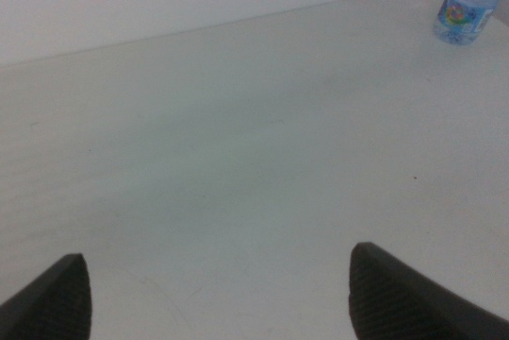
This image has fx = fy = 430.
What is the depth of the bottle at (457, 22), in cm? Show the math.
Physical size ≈ 6.9 cm
Edge pixels: (435, 22), (485, 22)
Apparent size = 485 − 435 = 50 px
Depth = focal length × physical size / apparent size = 430 × 6.9 / 50 = 59.3 cm
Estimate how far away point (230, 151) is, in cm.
48.0
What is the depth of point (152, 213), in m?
0.414
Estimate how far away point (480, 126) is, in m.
0.526
